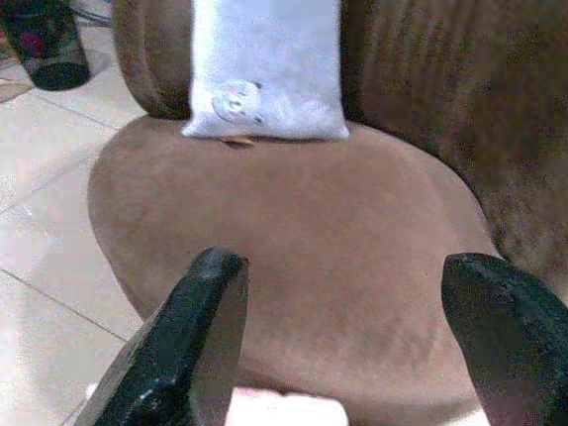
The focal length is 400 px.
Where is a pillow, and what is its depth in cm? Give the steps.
Pixel: (264, 54)
Edge pixels: (193, 69), (338, 69)
Span in pixels = 338 − 193 = 145 px
True span ≈ 23.5 cm
Distance from the camera = focal length × true span ÷ span in pixels = 400 × 23.5 ÷ 145 = 64.8 cm
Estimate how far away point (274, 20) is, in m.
0.580
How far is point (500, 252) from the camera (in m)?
0.582
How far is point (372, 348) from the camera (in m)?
0.468
